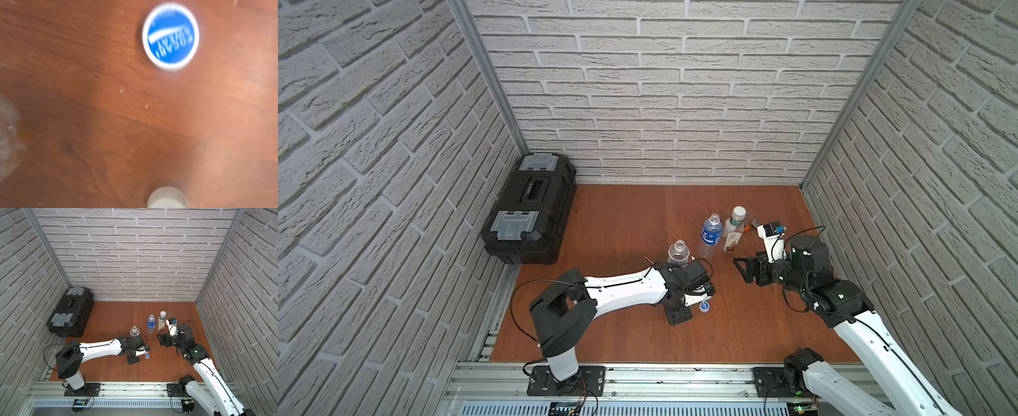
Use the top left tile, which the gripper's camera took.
Can you tell how far the blue cap at column 170, row 36 is from the camera? Report lengths in centimetres.
Close to 10 cm.
Is it the case that point column 180, row 90 is closer to the camera than point column 33, row 133?
yes
Please estimate how far point column 41, row 57 lies from the blue cap at column 170, row 36. Report lengths in centimetres.
About 8 cm, straight-line.
Estimate how far point column 180, row 90 lies from point column 242, row 17 in the physical scene. Report lengths in centimetres.
Around 5 cm.
